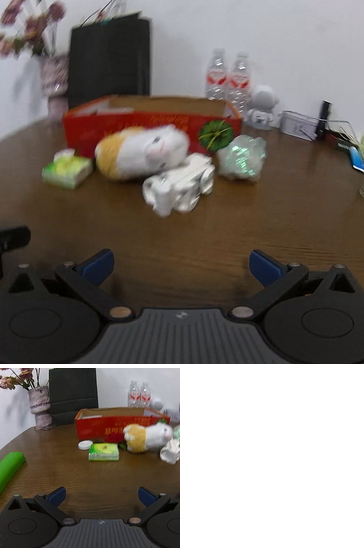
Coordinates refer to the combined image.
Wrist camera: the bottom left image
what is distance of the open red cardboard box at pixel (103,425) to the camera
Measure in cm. 33.1 cm
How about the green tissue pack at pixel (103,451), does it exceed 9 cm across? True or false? false
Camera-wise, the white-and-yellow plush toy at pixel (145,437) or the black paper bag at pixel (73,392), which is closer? the white-and-yellow plush toy
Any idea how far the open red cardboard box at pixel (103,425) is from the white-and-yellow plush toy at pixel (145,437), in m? 0.144 m
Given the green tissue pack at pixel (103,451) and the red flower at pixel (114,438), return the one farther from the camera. the red flower
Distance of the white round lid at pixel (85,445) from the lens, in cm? 30.2 cm
